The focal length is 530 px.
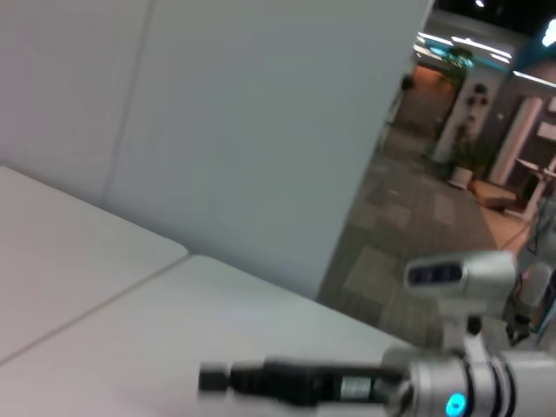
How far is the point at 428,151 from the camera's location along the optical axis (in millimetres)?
5312

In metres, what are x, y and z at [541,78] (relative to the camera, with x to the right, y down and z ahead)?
(2.448, -1.206, 4.859)

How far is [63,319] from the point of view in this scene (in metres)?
0.555

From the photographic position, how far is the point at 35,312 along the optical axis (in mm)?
551

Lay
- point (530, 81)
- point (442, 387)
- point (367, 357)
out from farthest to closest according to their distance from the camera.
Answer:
point (530, 81), point (367, 357), point (442, 387)

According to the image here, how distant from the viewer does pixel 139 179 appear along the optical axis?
866 millimetres

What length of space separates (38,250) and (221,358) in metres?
0.283

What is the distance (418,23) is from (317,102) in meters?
0.165

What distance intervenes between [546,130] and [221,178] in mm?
4844

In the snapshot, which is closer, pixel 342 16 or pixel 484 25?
pixel 342 16

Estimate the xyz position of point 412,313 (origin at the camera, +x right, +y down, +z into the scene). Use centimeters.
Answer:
(64.9, 47.5, 246.7)

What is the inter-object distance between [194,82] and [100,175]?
0.758 ft

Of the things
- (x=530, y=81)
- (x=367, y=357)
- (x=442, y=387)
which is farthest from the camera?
(x=530, y=81)

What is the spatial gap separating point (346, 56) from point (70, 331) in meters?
0.491

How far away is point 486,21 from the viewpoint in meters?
4.922

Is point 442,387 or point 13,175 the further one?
point 13,175

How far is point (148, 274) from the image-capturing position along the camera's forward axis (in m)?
0.705

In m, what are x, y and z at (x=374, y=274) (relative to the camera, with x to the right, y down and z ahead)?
(0.539, 0.336, 2.783)

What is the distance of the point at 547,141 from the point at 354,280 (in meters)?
3.239

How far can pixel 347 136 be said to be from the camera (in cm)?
75.5

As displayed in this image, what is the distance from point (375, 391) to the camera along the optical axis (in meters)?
0.380

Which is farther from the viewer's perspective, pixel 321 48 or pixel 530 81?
pixel 530 81

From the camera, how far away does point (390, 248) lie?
10.697 ft
